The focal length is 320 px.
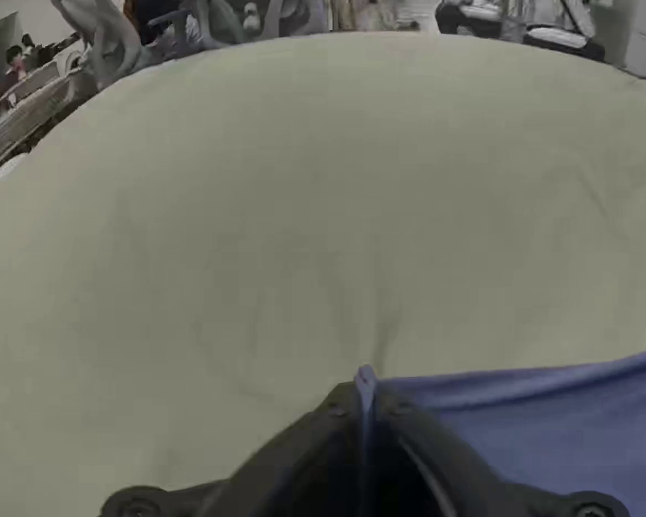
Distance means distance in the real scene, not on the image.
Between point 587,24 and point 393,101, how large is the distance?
9.639 feet

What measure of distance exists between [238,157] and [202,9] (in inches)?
41.55

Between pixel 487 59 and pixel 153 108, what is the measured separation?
0.575m

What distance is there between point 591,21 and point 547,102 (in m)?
2.814

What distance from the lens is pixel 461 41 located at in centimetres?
53.7

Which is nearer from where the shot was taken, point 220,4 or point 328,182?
point 328,182

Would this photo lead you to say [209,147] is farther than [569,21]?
No

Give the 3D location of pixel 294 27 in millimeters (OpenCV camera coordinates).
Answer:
(-125, -812, 927)

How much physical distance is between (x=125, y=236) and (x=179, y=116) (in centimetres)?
23.9

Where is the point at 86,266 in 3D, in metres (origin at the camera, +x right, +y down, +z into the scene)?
(-0.184, 0.007, 0.205)

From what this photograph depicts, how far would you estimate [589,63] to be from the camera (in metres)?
0.463

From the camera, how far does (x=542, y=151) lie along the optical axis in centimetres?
21.8

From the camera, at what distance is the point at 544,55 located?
47.9 centimetres

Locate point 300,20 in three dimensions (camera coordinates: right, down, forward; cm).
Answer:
(-10.5, -83.6, 91.4)

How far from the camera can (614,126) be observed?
24.5 centimetres

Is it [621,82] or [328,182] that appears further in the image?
[621,82]

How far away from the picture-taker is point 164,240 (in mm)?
207

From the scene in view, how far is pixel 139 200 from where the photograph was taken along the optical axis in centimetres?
24.7

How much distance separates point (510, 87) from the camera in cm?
32.4

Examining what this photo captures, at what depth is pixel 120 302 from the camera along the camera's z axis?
7.12 inches

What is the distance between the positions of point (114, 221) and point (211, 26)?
107.7 centimetres

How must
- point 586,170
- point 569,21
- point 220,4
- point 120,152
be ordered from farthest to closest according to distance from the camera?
point 569,21 → point 220,4 → point 120,152 → point 586,170

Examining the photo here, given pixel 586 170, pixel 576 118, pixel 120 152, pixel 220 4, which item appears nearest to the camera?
pixel 586 170
